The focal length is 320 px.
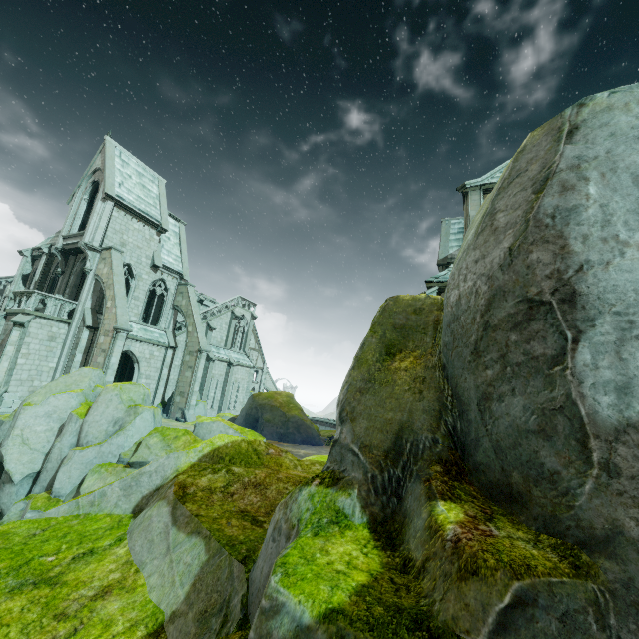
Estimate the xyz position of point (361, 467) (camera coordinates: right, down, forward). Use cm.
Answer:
(28, 98, 211)

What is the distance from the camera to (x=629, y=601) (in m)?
1.14

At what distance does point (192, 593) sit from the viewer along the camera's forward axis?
2.60m

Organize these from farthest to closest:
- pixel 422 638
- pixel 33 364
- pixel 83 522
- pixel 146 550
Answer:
1. pixel 33 364
2. pixel 83 522
3. pixel 146 550
4. pixel 422 638

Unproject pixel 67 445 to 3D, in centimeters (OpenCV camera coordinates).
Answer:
(-1181, 592, 1497)

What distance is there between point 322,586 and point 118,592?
8.78ft

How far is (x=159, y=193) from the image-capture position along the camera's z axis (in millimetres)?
28844

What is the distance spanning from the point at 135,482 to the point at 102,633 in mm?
2141

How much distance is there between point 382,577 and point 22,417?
21215 mm

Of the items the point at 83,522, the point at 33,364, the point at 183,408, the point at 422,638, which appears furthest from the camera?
the point at 183,408

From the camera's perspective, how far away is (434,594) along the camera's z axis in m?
1.29

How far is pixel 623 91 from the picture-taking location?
1.87 m

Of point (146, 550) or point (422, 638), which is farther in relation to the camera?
point (146, 550)

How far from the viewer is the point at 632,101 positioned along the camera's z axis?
5.97 feet

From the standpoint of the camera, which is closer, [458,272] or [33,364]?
[458,272]

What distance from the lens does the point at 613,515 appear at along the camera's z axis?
1.26m

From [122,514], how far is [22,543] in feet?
3.20

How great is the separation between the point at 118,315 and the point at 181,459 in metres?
19.3

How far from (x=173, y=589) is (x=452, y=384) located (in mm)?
2905

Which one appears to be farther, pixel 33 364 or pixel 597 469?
pixel 33 364

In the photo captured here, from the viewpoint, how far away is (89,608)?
268cm

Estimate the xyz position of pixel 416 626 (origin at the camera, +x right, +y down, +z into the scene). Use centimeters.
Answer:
(36, 114, 118)

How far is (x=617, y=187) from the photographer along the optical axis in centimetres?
169
